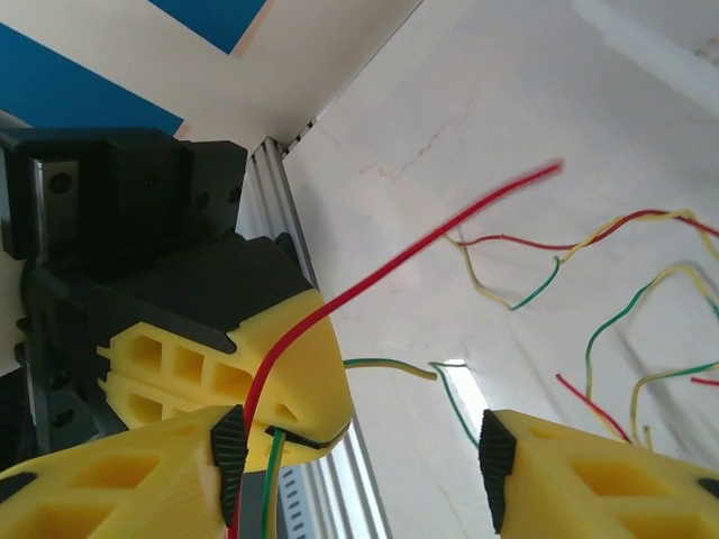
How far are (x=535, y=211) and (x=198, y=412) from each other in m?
0.349

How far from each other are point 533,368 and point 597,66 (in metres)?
0.260

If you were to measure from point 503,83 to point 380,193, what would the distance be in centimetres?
17.1

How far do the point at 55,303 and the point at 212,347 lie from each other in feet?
0.140

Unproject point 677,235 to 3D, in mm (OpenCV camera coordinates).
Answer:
(218, -23, 297)

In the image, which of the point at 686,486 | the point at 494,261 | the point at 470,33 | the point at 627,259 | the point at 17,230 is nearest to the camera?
the point at 686,486

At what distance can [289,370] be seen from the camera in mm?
110

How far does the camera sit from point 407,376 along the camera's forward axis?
416 millimetres

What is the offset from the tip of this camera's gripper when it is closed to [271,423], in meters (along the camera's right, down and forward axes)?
(-0.023, 0.006, 0.019)

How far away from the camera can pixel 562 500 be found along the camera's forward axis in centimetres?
6.2

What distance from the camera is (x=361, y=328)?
475mm

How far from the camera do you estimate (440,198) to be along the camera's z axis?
1.469 feet

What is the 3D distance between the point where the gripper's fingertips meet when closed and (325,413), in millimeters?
22

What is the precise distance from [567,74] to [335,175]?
29.3 centimetres

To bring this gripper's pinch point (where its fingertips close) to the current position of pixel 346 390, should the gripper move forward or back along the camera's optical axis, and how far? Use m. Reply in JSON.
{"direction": "forward", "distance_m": 0.028}

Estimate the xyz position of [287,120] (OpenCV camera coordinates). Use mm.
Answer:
(-115, -243, 719)

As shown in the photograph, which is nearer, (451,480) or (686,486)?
(686,486)

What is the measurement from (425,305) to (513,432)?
0.347 meters

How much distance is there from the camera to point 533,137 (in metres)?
0.394

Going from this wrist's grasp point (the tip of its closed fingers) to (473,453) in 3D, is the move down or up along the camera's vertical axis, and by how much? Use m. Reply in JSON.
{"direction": "down", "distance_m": 0.114}

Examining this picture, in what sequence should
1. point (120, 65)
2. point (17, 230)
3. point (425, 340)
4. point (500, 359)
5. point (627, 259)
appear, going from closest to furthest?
point (17, 230), point (627, 259), point (500, 359), point (425, 340), point (120, 65)

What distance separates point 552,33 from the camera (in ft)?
1.344

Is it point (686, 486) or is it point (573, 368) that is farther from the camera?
point (573, 368)

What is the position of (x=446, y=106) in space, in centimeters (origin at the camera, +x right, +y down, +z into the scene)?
(9.7, -17.7, 47.8)

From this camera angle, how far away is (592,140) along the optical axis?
1.166ft

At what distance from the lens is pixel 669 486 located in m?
0.062
